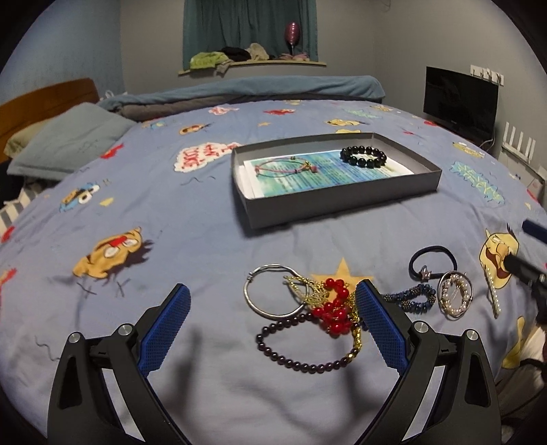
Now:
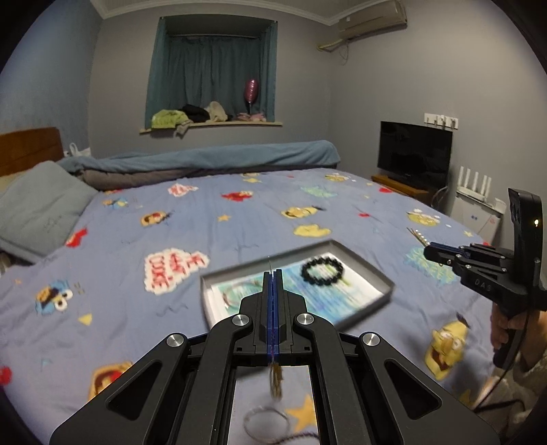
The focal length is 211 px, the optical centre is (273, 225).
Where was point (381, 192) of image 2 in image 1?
[425, 124]
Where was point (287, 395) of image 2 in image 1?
[317, 256]
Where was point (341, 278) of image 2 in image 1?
[384, 165]
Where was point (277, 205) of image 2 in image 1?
[319, 117]
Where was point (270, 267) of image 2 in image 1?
[308, 150]
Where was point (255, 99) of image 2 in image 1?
[297, 41]
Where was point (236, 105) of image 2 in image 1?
[278, 47]
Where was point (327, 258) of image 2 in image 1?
[369, 148]
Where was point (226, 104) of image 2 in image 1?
[267, 46]
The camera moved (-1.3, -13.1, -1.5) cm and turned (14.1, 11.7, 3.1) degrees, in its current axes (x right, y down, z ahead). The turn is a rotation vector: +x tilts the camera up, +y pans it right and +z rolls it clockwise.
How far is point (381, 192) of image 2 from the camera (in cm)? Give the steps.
Same point in image 1: (425, 124)
Lens distortion: too large to triangulate
Depth by eye: about 90.1 cm
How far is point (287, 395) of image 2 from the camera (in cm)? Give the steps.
Same point in image 1: (317, 256)
Lens distortion: too large to triangulate
Depth by eye: about 19.1 cm
